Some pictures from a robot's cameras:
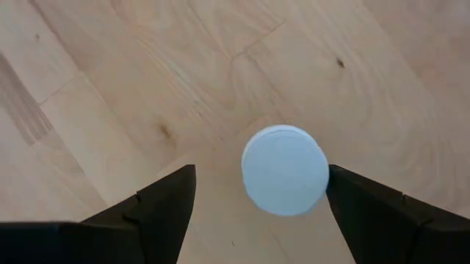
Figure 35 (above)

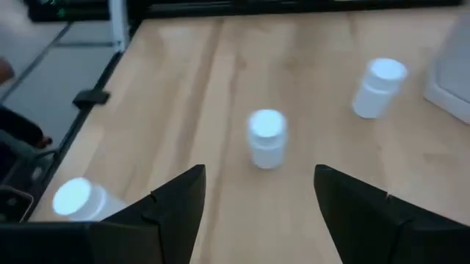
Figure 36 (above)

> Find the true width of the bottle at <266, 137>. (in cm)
4.2 cm
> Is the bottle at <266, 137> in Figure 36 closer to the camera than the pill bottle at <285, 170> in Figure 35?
no
